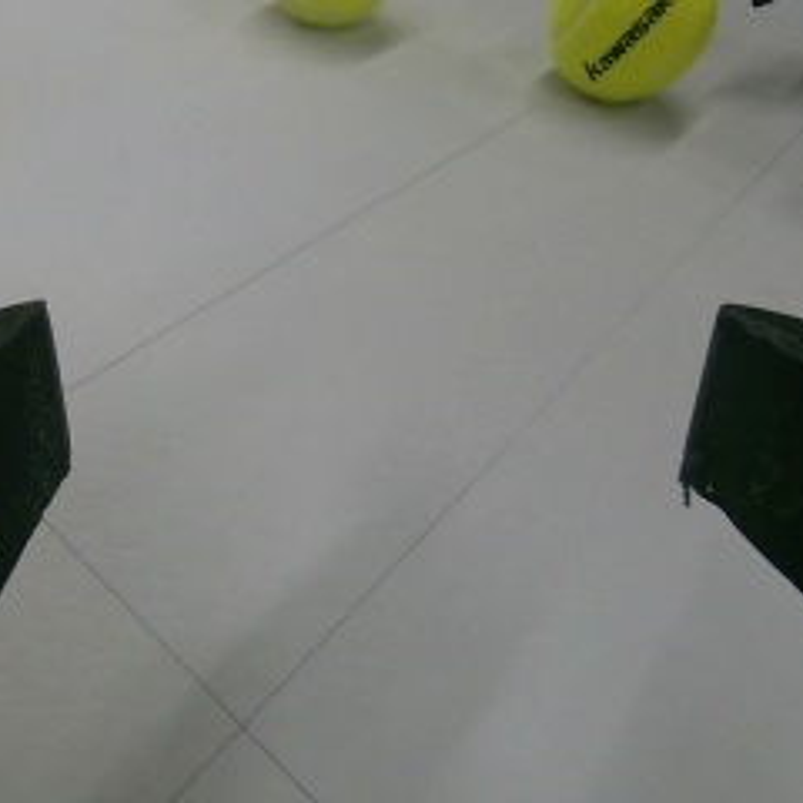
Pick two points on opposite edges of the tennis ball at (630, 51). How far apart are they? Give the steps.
Real size ≈ 5.8 cm
Endpoints: (553, 51), (700, 51)
Size in pixels = 700 - 553 = 147 px
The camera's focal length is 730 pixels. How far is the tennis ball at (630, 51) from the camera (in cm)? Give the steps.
Depth = focal length · real size / size in pixels = 730 · 5.8 / 147 = 28.8 cm
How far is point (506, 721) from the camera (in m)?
0.144
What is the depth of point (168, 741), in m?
0.133
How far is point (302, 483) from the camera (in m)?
0.175
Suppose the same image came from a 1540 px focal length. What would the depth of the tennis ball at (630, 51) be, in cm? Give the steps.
Depth = focal length · real size / size in pixels = 1540 · 5.8 / 147 = 60.8 cm
